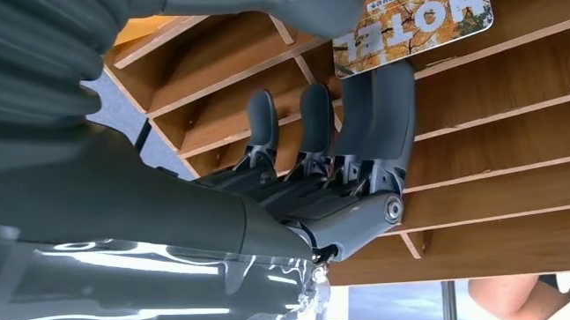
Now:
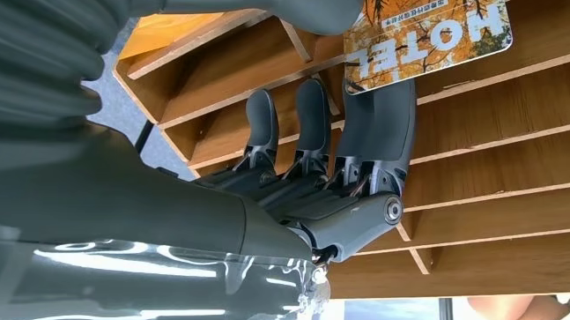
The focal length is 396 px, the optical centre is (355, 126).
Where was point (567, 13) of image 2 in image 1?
out of view
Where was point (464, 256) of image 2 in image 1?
[456, 240]
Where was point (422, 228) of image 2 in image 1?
[413, 211]
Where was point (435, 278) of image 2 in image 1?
[427, 262]
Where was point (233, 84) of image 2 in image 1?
[219, 69]
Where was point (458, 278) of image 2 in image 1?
[449, 261]
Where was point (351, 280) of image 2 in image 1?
[344, 267]
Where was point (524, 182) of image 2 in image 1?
[511, 161]
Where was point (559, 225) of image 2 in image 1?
[547, 203]
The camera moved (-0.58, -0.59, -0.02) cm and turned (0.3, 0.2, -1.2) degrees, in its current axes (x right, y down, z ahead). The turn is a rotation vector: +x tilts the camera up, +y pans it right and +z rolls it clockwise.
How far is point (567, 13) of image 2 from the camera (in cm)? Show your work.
Match in image 1: out of view, so can't triangulate
Depth by eye ≈ 11.8 cm
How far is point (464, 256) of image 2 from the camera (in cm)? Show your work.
Match in image 1: (456, 240)
Lens distortion: small
Corrected for the turn = (456, 240) rotated by (-0.3, -0.2, 1.2) degrees = (452, 244)
Shift in x = 452 − 464 = -12 px
Pixels from centre = 452 − 355 = 97 px
Depth = (focal length × move right − pixels from centre × move ahead) / shift = (396 × (-0.58) − 97 × (-0.02)) / (-12) = (-229.68 − (-1.94)) / (-12) = -227.74 / (-12) = 19.0 cm
